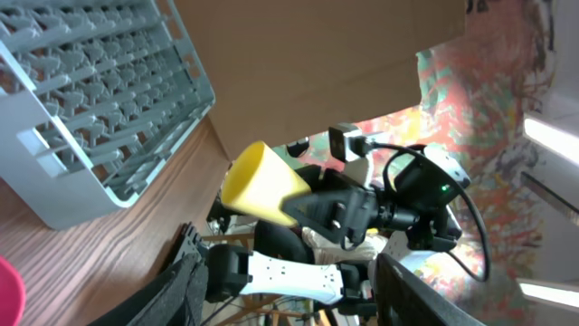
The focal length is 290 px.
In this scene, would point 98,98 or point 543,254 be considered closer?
point 98,98

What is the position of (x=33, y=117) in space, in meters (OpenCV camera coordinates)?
(-0.268, -0.048, 0.303)

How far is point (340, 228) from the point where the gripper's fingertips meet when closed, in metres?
0.238

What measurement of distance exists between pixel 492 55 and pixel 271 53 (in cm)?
271.2

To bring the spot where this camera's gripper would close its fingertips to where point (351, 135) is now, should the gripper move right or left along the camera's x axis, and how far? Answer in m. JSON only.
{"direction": "right", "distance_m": 0.073}

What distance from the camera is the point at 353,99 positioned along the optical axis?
0.931m

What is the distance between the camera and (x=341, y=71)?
0.885 m

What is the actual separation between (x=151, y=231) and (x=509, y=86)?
3.287 metres

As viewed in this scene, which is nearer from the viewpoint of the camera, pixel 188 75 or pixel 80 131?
pixel 80 131

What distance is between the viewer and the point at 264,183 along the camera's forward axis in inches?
11.50

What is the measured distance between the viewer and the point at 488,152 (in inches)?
114.93

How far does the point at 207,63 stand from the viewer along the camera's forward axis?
86.0 centimetres

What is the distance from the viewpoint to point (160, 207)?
1.951ft

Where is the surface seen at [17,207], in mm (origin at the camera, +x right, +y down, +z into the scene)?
(-321, 52, 342)

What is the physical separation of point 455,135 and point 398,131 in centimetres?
56.3

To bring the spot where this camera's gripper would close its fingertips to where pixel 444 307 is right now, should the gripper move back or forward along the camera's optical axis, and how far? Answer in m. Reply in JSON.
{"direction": "back", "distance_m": 0.036}

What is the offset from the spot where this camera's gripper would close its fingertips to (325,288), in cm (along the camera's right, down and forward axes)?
(6.6, 19.6, 44.4)

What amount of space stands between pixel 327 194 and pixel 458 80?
2.985m

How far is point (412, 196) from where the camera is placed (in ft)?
1.201

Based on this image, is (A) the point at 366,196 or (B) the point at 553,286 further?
(B) the point at 553,286

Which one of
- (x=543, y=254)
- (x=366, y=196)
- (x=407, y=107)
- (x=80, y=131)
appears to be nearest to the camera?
(x=366, y=196)

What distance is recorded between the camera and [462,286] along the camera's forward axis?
3378 millimetres

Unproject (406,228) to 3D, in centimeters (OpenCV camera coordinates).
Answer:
(16.2, 9.0, 40.6)

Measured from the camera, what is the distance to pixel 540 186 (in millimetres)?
2685

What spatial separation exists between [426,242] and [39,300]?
48.7 centimetres

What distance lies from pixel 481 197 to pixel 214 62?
3215mm

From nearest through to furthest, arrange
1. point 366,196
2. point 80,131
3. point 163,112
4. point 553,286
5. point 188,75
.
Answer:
1. point 366,196
2. point 80,131
3. point 163,112
4. point 188,75
5. point 553,286
